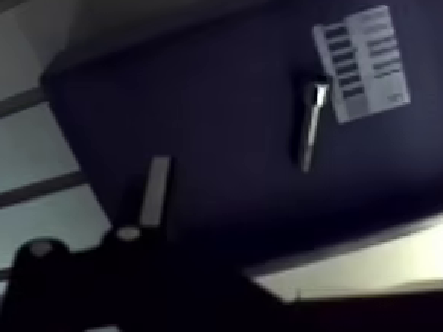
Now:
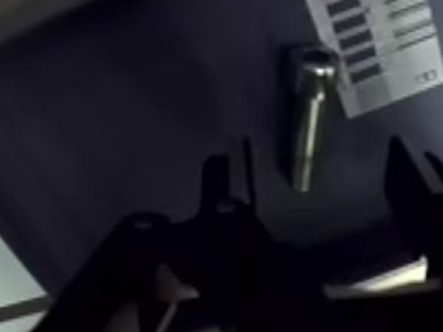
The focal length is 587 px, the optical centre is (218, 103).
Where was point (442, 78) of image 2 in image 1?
[406, 100]
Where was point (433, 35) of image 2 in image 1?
[400, 69]
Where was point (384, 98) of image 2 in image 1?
[365, 110]
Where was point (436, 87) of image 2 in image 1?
[402, 106]
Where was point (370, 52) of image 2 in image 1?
[356, 78]
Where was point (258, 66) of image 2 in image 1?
[279, 82]
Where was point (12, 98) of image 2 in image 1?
[109, 90]
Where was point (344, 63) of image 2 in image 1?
[338, 84]
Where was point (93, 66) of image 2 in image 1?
[169, 73]
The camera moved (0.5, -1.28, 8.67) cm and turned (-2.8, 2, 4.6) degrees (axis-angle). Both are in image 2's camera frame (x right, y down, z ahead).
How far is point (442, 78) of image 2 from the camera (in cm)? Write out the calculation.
In image 1: (406, 100)
Lens distortion: too large to triangulate
Depth by eye ≈ 18.1 cm
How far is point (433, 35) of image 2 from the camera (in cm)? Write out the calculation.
In image 1: (400, 69)
Lens distortion: too large to triangulate
Depth by eye ≈ 17.4 cm
